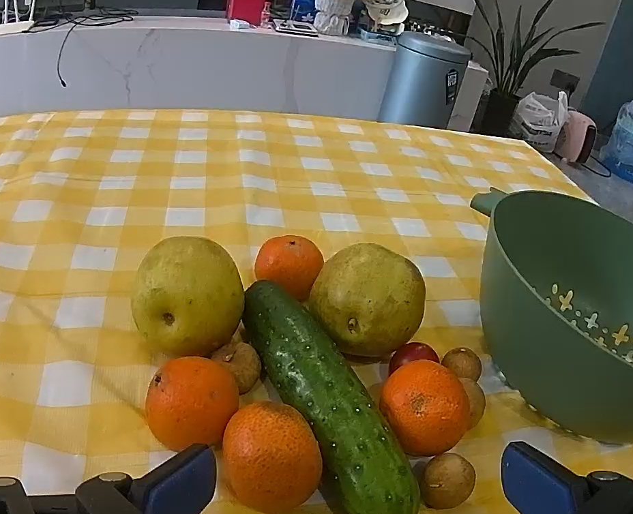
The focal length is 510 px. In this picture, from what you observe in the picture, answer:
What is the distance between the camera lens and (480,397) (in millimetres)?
250

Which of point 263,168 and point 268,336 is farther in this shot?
point 263,168

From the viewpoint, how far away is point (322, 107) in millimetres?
1774

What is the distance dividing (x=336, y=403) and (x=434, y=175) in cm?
36.7

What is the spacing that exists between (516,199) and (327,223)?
0.149 metres

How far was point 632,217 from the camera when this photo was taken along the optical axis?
1.777 m

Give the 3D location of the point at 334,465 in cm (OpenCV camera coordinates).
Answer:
(0.7, 8.5, 19.7)

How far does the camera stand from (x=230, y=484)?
190 millimetres

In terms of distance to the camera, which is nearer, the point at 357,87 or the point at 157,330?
the point at 157,330

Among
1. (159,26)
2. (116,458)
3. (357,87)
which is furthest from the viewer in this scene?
(357,87)

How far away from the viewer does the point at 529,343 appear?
0.792 ft

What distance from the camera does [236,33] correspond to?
1552 millimetres

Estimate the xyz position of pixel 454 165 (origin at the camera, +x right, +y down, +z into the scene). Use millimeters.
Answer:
(157, -109, 568)

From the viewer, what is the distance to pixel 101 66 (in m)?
1.489

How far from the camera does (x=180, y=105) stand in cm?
164.6

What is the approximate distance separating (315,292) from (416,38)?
1.513m

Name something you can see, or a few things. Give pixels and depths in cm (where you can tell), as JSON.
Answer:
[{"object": "yellow checked tablecloth", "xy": [14, 201], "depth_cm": 35.7}, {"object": "empty green colander", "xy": [608, 317], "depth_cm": 35.8}, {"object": "cucumber", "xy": [329, 395], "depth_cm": 21.6}, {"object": "small red fruit", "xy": [413, 354]}]

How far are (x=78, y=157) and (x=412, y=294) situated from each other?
345mm
